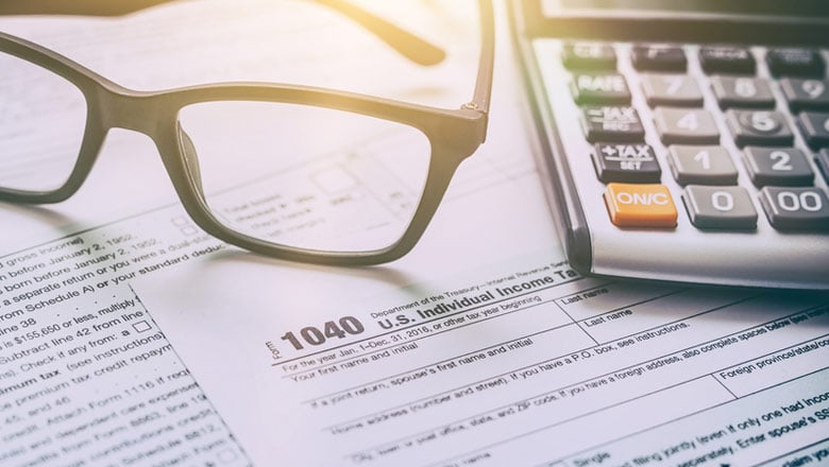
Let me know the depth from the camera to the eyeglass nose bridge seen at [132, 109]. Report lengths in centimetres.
27.7
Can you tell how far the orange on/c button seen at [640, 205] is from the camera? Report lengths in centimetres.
27.9
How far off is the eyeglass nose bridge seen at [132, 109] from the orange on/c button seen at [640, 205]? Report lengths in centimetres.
10.5
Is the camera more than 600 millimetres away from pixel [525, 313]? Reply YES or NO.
NO.
